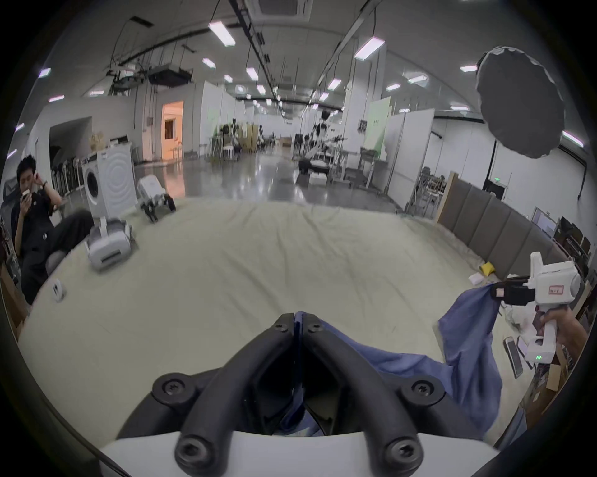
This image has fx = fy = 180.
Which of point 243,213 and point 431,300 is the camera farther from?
point 243,213
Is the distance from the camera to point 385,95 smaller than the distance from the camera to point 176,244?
nope
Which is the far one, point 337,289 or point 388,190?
point 388,190
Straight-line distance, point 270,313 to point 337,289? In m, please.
0.179 meters
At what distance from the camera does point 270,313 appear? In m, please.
0.339 meters
